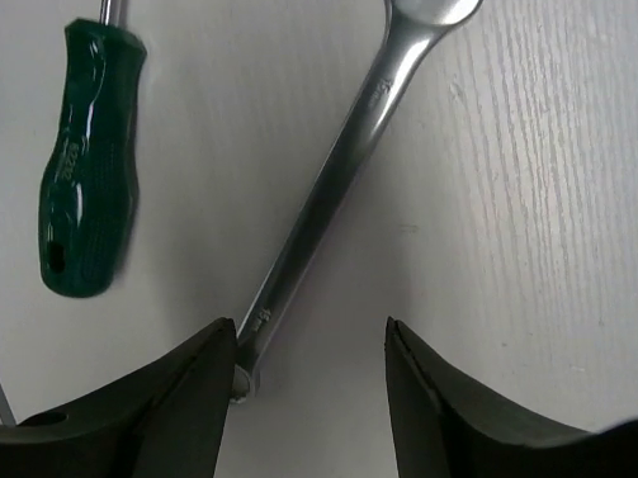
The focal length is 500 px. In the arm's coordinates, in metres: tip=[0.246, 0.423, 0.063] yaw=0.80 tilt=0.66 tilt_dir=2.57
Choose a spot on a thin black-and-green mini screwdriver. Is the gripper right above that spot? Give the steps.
Thin black-and-green mini screwdriver: pixel (89, 192)
Spot straight below the gripper: (331, 290)
Gap right in the picture ≈ -0.083 m
Gap up in the picture ≈ 0.038 m
Picture right, in the arm's axes = (cos(yaw), sin(yaw)) = (cos(0.80), sin(0.80)) = (0.697, 0.717)
Picture up, in the arm's axes = (-sin(yaw), cos(yaw)) = (-0.717, 0.697)
Move = gap right · picture right + gap up · picture up = -0.083 · (0.697, 0.717) + 0.038 · (-0.717, 0.697) = (-0.085, -0.033) m
Goal = tip + move = (0.246, 0.423) + (-0.085, -0.033) = (0.161, 0.390) m
Length of the move = √((-0.085)² + (-0.033)²) = 0.091 m
Lined up (within 0.02 m)? 0.091 ≥ 0.02, so no
